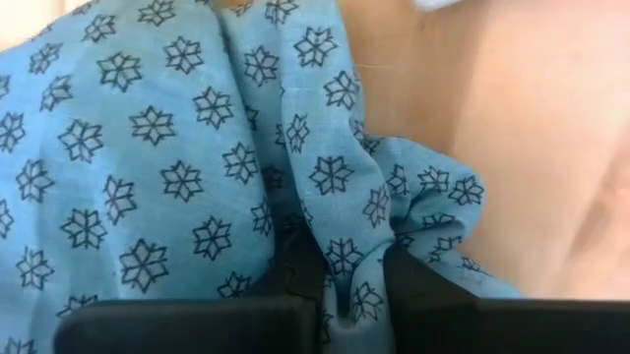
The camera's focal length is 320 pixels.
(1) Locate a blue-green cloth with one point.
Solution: (346, 258)
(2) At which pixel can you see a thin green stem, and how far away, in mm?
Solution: This image doesn't seem to have a thin green stem in it.
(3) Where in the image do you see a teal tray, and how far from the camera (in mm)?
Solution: I can't answer that: there isn't a teal tray in the photo.
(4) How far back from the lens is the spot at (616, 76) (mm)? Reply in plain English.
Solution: The depth is 83 mm.
